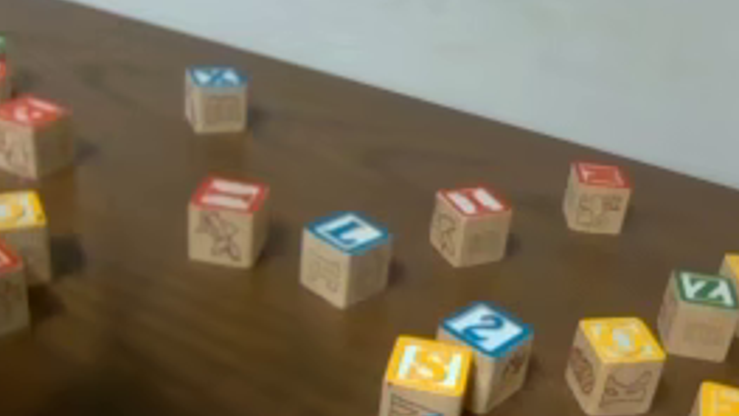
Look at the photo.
estimated depth of pixel x=254, y=364: 39 cm
farther object (pixel x=77, y=57 | pixel x=139, y=167): pixel x=77, y=57
farther object (pixel x=667, y=293 | pixel x=189, y=411): pixel x=667, y=293
